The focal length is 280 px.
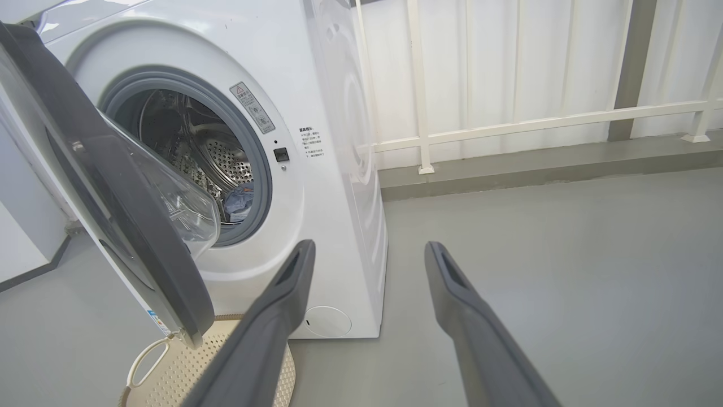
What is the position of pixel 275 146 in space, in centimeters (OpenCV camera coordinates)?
(-13.9, -8.6, 44.3)

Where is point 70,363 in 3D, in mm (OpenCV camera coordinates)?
(-793, 442, 696)

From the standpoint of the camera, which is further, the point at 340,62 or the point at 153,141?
the point at 153,141

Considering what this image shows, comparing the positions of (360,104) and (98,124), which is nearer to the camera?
(98,124)

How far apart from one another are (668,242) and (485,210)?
491mm

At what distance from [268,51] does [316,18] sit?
8.1cm

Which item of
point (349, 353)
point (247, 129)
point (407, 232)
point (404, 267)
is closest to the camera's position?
point (247, 129)

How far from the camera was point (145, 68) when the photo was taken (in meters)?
0.404

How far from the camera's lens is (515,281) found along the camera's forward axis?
698 millimetres

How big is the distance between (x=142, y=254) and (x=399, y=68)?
40.33 inches

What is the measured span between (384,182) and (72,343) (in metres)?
1.145

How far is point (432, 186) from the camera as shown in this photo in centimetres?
113.5

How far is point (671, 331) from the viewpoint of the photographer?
0.496 metres

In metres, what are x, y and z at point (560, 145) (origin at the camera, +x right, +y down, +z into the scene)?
(0.845, -0.237, 1.175)

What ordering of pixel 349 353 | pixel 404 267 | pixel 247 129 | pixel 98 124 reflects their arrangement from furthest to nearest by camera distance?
pixel 404 267 > pixel 349 353 > pixel 247 129 > pixel 98 124

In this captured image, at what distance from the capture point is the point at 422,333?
0.611m

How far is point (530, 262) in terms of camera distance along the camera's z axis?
748 mm

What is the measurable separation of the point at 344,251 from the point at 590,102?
1184 mm

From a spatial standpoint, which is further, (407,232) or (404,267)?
(407,232)

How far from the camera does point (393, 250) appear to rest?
35.72 inches

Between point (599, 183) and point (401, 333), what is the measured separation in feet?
3.219

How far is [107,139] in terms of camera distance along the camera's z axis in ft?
0.749

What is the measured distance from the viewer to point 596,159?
1041mm
